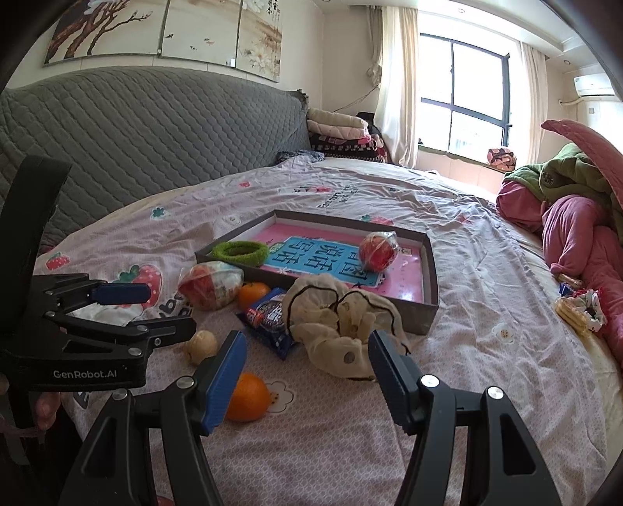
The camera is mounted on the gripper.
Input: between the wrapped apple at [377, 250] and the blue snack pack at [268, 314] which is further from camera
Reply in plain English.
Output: Between the wrapped apple at [377, 250] and the blue snack pack at [268, 314], the greater distance from the camera belongs to the wrapped apple.
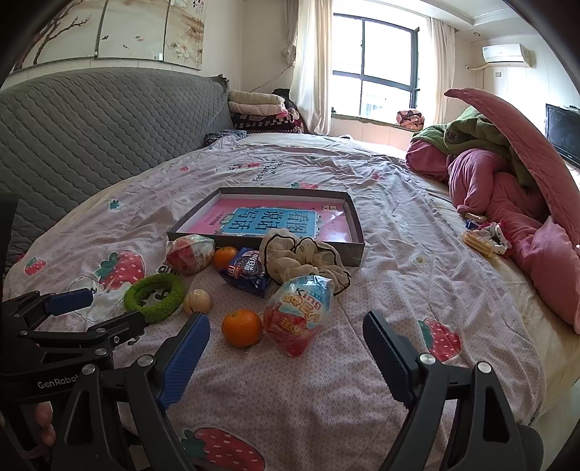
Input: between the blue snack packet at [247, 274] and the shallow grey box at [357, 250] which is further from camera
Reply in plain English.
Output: Between the blue snack packet at [247, 274] and the shallow grey box at [357, 250], the greater distance from the camera belongs to the shallow grey box.
